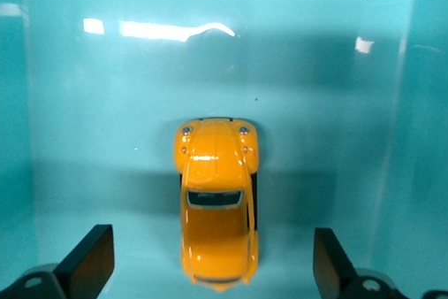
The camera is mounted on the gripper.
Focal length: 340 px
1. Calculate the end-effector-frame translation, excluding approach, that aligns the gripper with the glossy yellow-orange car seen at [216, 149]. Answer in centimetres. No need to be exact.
0 centimeters right, 4 centimeters up
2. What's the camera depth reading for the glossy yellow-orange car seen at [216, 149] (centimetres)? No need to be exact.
~18 centimeters
